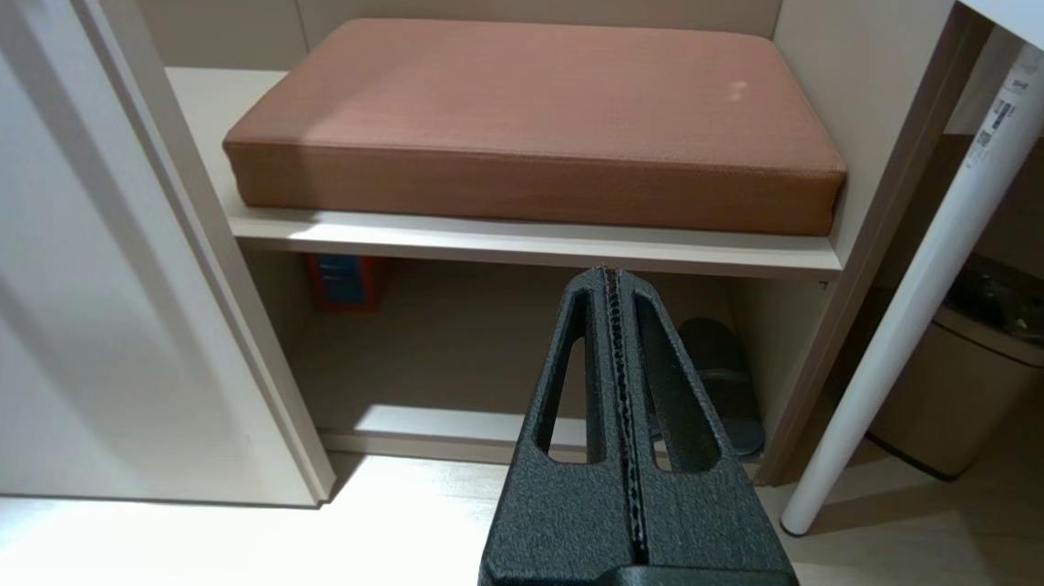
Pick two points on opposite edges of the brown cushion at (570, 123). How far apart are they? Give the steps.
True span ≈ 65.7 cm
Opposite edges: (252, 106), (830, 137)
Span in the image = sqrt((830 - 252)^2 + (137 - 106)^2) = 579 px
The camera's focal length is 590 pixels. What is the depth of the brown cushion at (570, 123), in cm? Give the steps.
Distance = focal length * true span / span in the image = 590 * 65.7 / 579 = 66.9 cm
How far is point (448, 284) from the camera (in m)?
1.13
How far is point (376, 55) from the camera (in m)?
0.80
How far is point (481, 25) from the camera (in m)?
0.90
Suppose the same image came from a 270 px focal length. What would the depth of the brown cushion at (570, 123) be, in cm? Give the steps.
Distance = focal length * true span / span in the image = 270 * 65.7 / 579 = 30.6 cm
